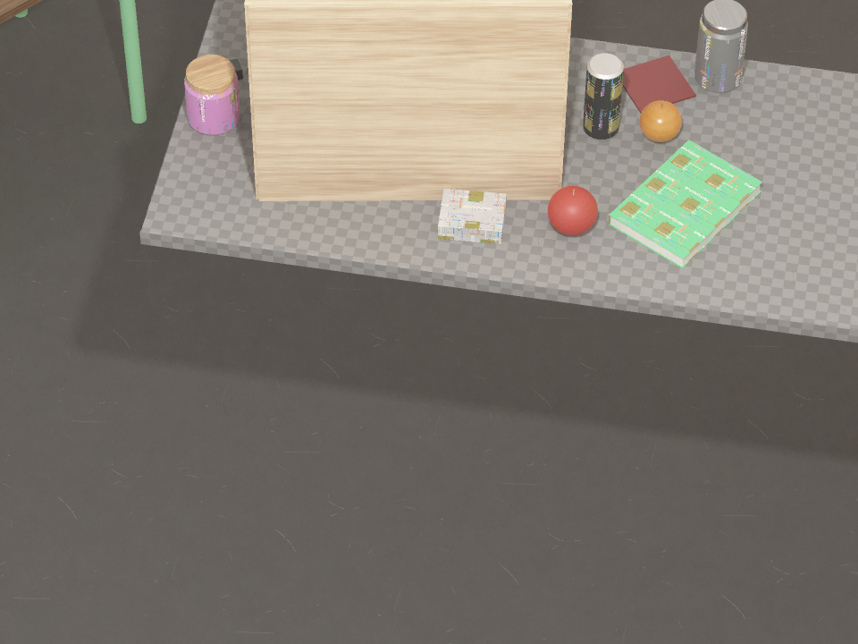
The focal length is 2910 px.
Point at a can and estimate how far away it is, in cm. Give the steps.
Location: (602, 96)
Opposite edges: (584, 95), (620, 97)
Apparent size = √((620 − 584)² + (97 − 95)²) = 36 px
Real size ≈ 5.2 cm
Depth = focal length × real size ÷ apparent size = 2910 × 5.2 ÷ 36 = 420.3 cm
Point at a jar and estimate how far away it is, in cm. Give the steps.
Location: (212, 95)
Opposite edges: (209, 54), (214, 133)
Apparent size = √((214 − 209)² + (133 − 54)²) = 79 px
Real size ≈ 11.5 cm
Depth = focal length × real size ÷ apparent size = 2910 × 11.5 ÷ 79 = 423.6 cm
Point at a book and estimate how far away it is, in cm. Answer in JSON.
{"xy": [685, 203], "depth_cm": 416.3}
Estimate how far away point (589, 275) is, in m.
4.100
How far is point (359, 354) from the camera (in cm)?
512.3
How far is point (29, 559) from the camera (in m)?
4.834
